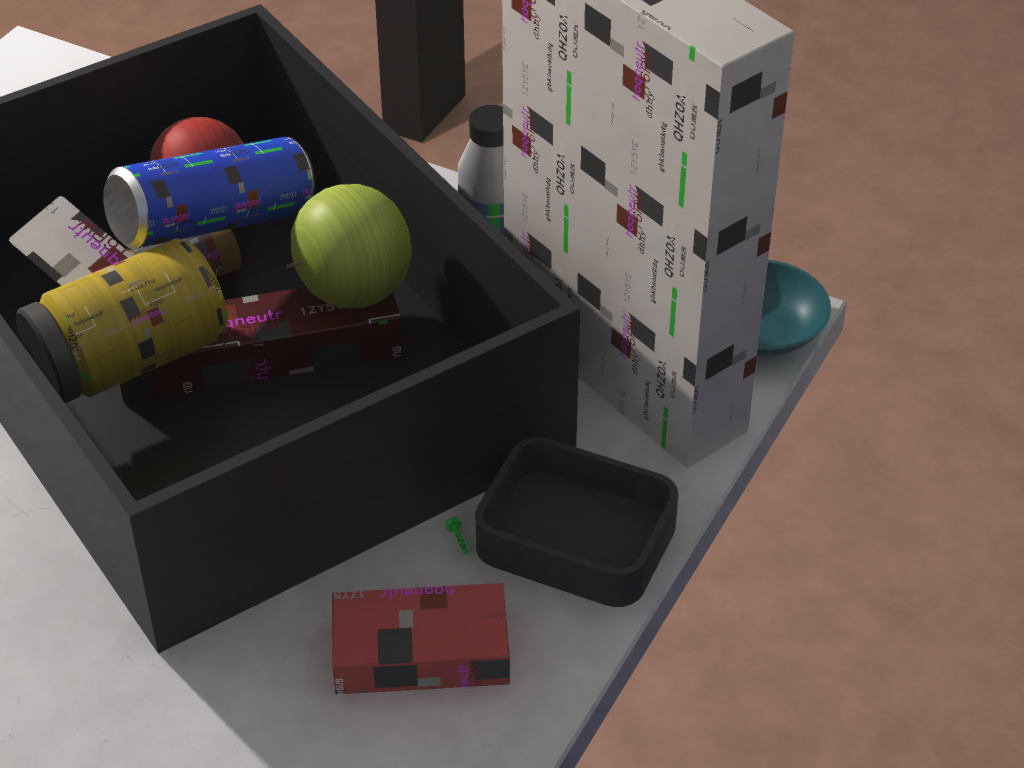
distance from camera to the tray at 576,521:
3.9ft.
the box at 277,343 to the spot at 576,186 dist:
0.8ft.
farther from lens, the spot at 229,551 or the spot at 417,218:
The spot at 417,218.
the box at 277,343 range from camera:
4.2ft.
